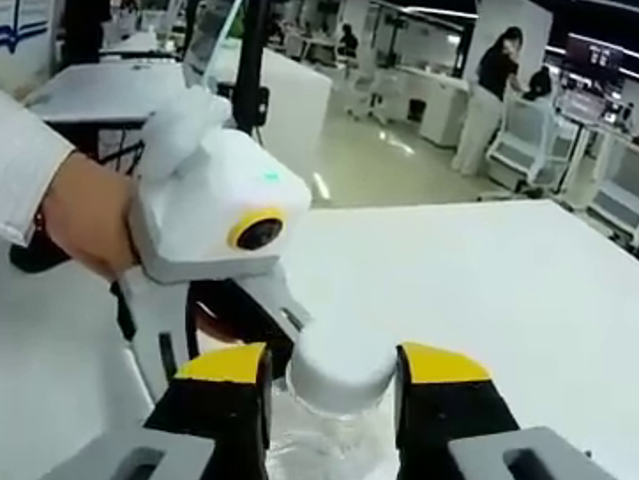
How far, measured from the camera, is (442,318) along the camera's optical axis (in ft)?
1.299

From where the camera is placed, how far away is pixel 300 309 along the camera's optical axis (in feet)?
0.698

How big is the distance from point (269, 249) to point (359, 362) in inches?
3.24

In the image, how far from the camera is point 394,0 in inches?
181.11

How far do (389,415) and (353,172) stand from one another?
2.654 m

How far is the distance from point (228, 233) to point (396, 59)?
548.2cm

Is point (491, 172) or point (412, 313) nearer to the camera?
point (412, 313)

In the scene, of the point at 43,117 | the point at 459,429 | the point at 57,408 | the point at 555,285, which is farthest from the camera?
the point at 555,285

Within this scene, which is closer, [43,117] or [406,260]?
[43,117]

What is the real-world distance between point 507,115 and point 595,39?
4.006 feet

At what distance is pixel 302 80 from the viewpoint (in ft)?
5.837

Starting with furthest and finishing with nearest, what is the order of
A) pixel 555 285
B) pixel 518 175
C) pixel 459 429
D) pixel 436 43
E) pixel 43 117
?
pixel 436 43 → pixel 518 175 → pixel 555 285 → pixel 43 117 → pixel 459 429

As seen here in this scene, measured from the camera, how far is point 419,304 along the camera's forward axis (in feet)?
1.354

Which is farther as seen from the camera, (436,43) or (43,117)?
(436,43)

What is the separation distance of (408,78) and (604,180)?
127.69 inches

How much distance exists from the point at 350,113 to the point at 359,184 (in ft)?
7.501

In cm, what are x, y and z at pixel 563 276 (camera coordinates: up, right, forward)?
(-7.5, 39.5, 51.4)

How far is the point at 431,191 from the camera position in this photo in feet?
9.123

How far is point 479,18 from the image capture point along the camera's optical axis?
4.401 meters

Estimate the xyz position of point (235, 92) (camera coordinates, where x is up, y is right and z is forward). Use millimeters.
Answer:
(216, -126, 514)

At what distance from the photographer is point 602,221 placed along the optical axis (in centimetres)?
189.4

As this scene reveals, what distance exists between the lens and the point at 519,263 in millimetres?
530

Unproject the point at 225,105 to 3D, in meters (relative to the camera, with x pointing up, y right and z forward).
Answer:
(0.060, -0.043, 0.155)
